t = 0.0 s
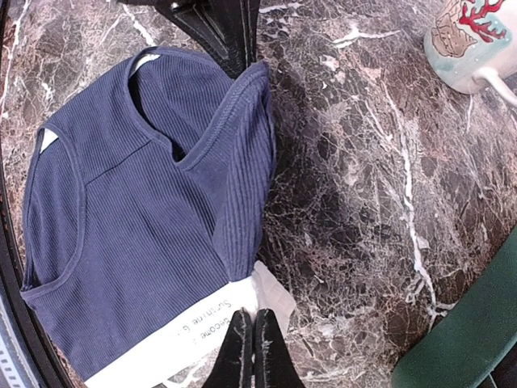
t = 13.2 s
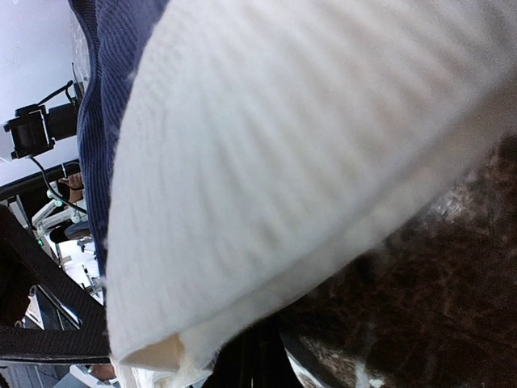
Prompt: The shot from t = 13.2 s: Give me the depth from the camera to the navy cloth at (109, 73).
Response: 12.2 centimeters

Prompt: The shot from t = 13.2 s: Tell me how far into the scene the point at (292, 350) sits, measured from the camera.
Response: 8.6 centimeters

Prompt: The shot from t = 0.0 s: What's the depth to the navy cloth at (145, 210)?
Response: 18.9 centimeters

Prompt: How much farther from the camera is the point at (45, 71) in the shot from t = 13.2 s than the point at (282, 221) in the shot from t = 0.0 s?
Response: 30.5 centimeters

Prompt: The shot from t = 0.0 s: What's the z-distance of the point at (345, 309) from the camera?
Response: 17.9 centimeters

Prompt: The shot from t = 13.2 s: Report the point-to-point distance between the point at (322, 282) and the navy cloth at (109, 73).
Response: 13.7 centimeters

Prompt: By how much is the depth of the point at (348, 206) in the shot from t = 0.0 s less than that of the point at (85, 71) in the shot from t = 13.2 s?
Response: 12.8 centimeters

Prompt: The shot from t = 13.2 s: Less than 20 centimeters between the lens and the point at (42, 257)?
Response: yes

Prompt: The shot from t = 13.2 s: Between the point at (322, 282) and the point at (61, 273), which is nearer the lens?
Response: the point at (322, 282)

